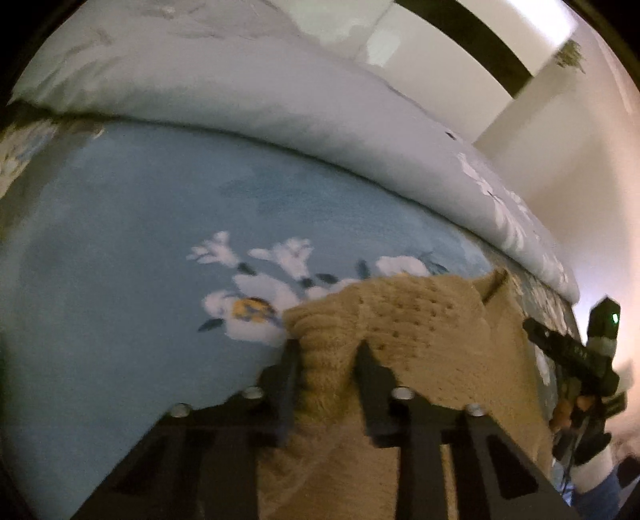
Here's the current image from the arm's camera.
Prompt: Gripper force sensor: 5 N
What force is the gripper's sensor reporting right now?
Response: The gripper force sensor reads 5 N.

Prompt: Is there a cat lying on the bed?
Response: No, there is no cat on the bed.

Prompt: Quick one: the tan knitted sweater located at (423, 332) nearer the lens than the point at (172, 353)? Return a boolean.
Response: False

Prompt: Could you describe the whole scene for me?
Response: A black gripper is over a tan knitted garment lying on blue bedding with white flowers. A paler grey-blue fold of bedding runs across the top, with glossy white panels and a dark stripe behind it. On the right, someone's hand is holding another black gripper device.

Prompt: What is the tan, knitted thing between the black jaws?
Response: It looks like a knitted garment, probably a sweater.

Prompt: Does the camera see the point at (389, 445) at a greater distance than the blue floral bedspread located at (132, 248)? Return a boolean.
Response: False

